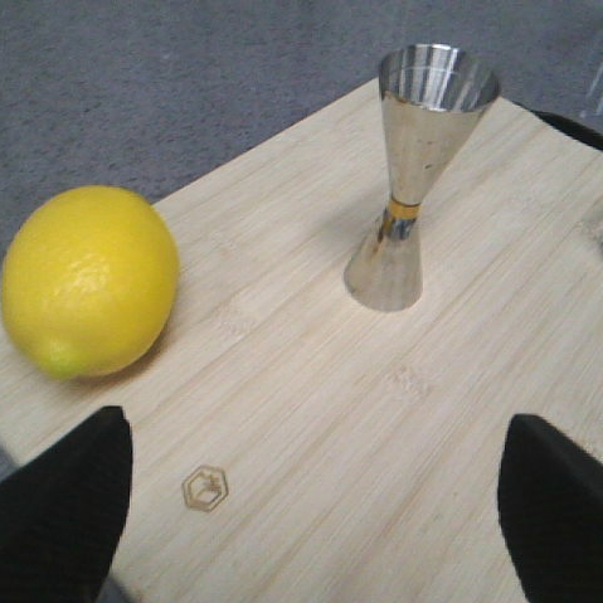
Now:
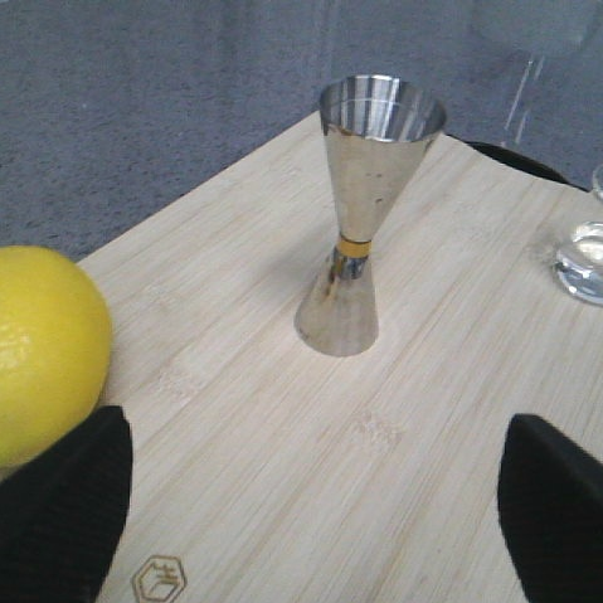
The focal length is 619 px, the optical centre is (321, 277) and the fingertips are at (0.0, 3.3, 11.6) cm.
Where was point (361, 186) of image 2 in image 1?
[413, 152]
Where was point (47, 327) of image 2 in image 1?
[123, 260]
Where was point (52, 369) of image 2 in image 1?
[126, 296]
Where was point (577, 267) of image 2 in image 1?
out of view
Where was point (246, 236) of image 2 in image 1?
[305, 191]
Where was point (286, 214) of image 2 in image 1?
[345, 173]
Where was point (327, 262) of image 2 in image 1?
[377, 222]
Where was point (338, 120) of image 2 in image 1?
[395, 87]
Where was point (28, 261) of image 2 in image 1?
[109, 201]
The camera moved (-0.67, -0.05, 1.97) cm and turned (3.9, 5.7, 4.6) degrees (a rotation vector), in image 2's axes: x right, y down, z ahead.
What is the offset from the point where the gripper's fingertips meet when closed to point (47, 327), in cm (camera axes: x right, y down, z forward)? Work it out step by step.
Same point in image 1: (123, 260)
Lens distortion: small
With the camera's turn undone = (123, 260) rotated by (-3.9, -5.7, -4.6) degrees = (53, 321)
Parallax in x = 53 - 47 = 6 px, too small to triangulate
Depth by eye ≈ 20.7 cm
Right of the camera = (x - centre x) · depth / focal length = (47 - 321) · 20.7 / 619 = -9.2 cm
Down from the camera = (y - centre y) · depth / focal length = (327 - 277) · 20.7 / 619 = 1.7 cm
Offset = (right, down, depth) - fingertips = (-9.2, 1.7, 20.7) - (0.0, 3.3, 11.6) = (-9.2, -1.6, 9.1) cm
Would closing now pinch that exact spot? no
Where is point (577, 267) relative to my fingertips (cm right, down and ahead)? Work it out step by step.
Same point in image 1: out of view, so can't triangulate
Depth by eye ≈ 33.5 cm
Right of the camera ≈ 13.7 cm
Down from the camera ≈ -0.5 cm
Offset = (right, down, depth) - fingertips = (13.7, -0.5, 33.5) - (0.0, 3.3, 11.6) = (13.7, -3.8, 21.9) cm
Would closing now pinch that exact spot? no
